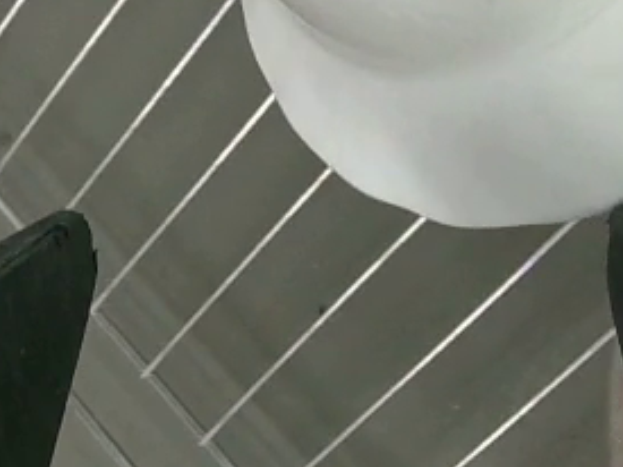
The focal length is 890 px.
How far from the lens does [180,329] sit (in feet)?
1.097

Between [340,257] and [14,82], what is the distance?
0.477 feet

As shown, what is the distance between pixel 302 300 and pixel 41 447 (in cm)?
18.3

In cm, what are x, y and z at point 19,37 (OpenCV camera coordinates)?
(-11.2, -7.5, 33.4)

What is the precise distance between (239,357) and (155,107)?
0.310 feet

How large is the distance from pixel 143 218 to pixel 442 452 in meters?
0.134

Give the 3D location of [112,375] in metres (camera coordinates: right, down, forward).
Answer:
(-0.076, 0.053, 0.351)

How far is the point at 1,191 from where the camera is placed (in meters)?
0.353

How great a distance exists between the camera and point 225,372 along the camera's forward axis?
1.086 feet

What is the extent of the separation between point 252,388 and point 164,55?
12.3 centimetres

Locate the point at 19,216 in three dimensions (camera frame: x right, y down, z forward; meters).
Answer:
(-0.115, -0.007, 0.353)

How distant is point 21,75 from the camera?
0.338 m

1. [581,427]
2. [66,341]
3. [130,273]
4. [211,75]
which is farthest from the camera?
[130,273]

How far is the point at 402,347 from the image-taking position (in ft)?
0.989

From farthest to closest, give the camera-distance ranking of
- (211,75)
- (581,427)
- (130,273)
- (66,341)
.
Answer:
(130,273)
(211,75)
(581,427)
(66,341)

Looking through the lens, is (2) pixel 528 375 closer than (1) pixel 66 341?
No

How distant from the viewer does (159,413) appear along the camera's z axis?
0.346 meters

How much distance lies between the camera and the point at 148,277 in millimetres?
335

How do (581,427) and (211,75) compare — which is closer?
(581,427)

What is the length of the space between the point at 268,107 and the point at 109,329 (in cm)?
11.0

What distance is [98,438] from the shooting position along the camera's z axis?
0.360m

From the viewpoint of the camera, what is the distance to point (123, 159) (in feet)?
1.076

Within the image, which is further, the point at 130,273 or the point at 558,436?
the point at 130,273
